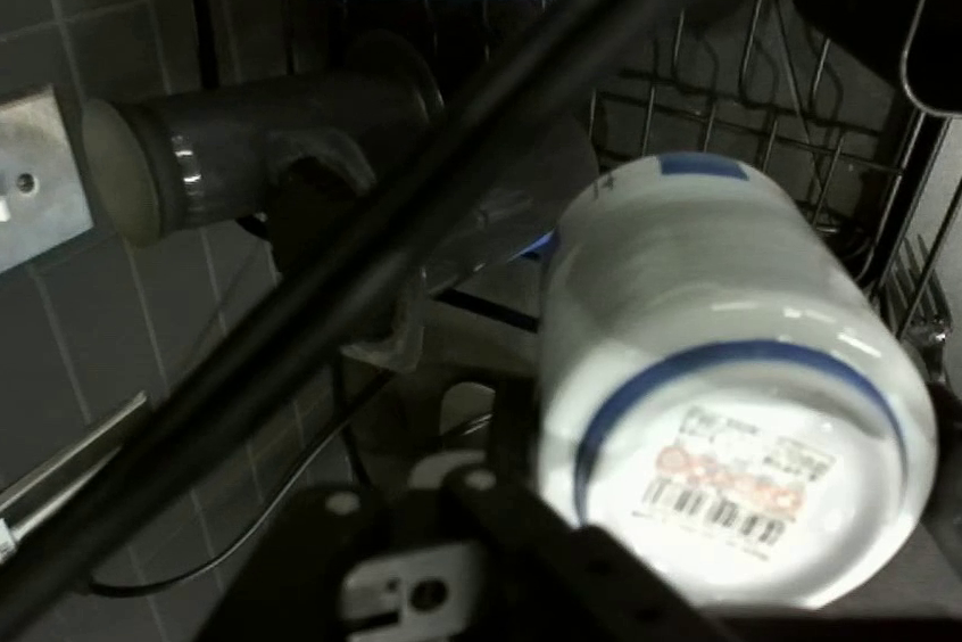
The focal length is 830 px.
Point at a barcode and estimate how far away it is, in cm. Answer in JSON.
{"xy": [669, 496], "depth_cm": 14.4}
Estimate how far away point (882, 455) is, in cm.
13.8
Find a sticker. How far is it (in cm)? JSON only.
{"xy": [735, 476], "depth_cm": 14.2}
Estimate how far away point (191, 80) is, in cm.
42.7
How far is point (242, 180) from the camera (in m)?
0.339
